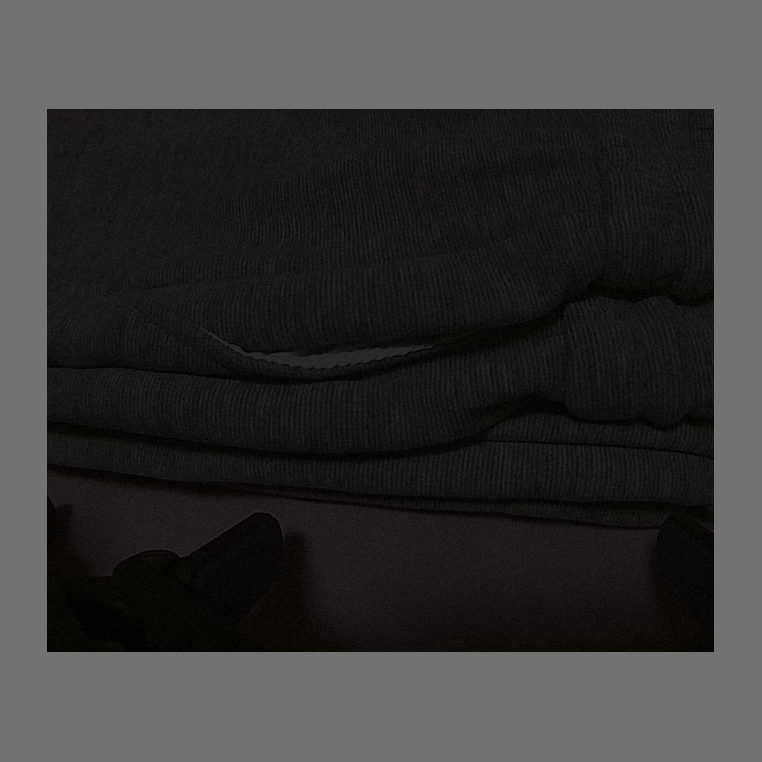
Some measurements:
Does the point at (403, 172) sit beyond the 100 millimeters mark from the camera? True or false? true
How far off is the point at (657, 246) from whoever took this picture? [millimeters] 125 millimeters or so.
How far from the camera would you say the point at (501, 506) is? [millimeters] Roughly 139 millimeters.
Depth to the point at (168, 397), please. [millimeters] Maybe 135 millimeters.
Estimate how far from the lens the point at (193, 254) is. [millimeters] Close to 149 millimeters.
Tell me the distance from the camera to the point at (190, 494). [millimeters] The point at (190, 494) sits about 148 millimeters away.
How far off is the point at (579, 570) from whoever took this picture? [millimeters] 132 millimeters.
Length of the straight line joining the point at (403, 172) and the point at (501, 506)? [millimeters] Straight line: 90 millimeters.
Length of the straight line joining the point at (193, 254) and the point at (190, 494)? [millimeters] My estimate is 62 millimeters.
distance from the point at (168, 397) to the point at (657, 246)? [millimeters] Roughly 120 millimeters.
